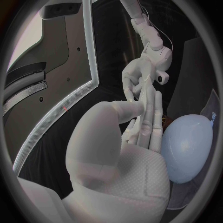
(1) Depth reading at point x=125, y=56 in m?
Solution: 0.95 m
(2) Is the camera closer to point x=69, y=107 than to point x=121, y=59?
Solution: No
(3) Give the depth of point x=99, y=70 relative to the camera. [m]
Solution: 1.43 m
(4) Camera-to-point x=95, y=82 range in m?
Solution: 1.53 m
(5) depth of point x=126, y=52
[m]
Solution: 0.91 m
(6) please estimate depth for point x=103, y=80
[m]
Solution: 1.55 m
